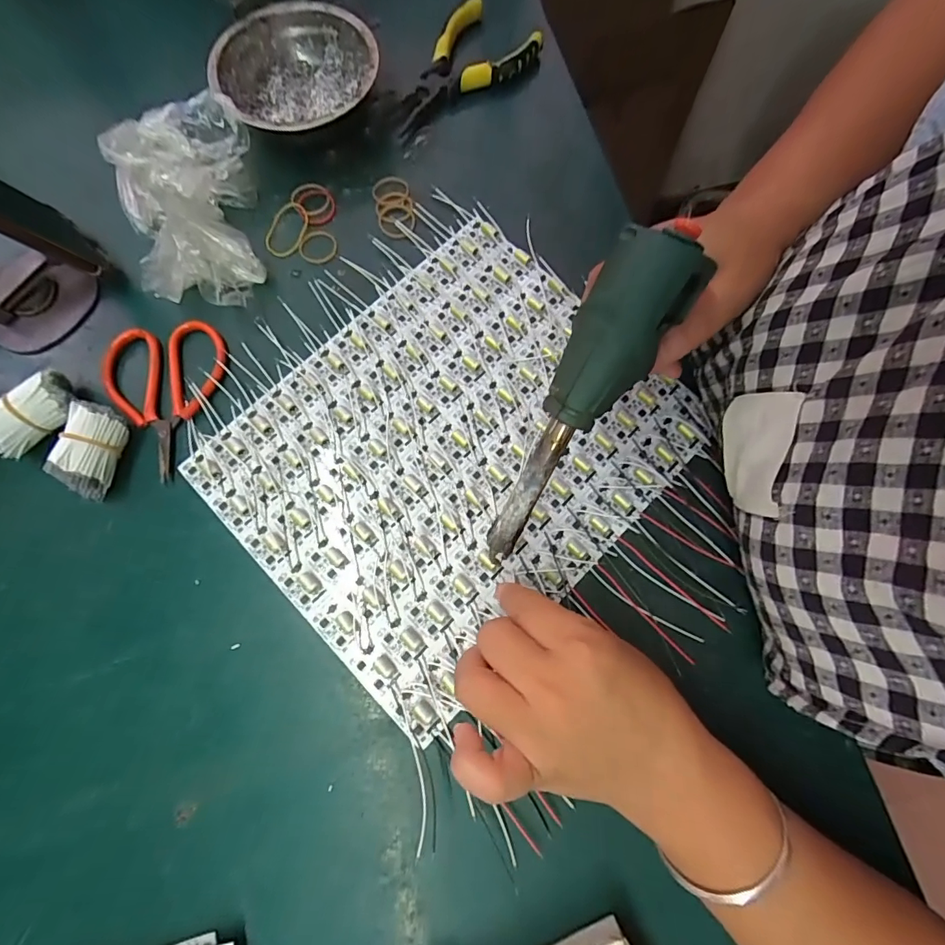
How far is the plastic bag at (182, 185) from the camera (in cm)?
32.7
